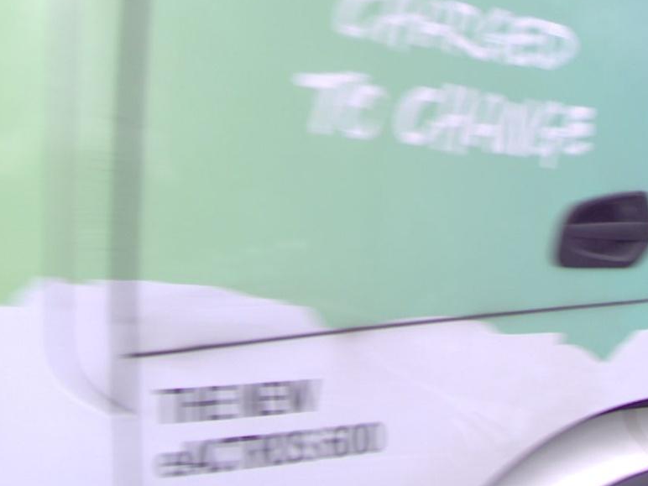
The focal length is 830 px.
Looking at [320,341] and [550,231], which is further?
[320,341]

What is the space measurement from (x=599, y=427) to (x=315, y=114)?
88 centimetres

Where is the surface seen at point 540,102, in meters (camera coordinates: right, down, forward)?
(0.42, -0.26, 1.60)

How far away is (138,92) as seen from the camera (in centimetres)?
322

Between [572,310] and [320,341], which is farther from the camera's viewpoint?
[320,341]

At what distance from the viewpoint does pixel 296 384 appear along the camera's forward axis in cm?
182

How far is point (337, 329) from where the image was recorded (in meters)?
1.71

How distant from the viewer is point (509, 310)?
1575 mm

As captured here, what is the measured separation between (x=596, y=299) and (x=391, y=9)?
2.24 ft

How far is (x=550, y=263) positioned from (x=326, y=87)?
0.65 m

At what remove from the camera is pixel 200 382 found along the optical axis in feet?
7.45

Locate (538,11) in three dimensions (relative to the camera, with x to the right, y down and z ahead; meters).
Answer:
(0.41, -0.42, 1.59)

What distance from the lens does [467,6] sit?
158 centimetres

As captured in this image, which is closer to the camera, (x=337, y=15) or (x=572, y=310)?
(x=572, y=310)

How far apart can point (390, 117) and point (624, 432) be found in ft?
2.65

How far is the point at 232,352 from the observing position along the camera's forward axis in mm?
2059

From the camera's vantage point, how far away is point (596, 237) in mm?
1648

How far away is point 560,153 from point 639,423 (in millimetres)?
582

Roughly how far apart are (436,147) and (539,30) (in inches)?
11.2

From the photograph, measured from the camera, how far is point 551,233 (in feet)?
5.29

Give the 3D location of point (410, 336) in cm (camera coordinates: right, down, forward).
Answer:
(17, 17, 157)
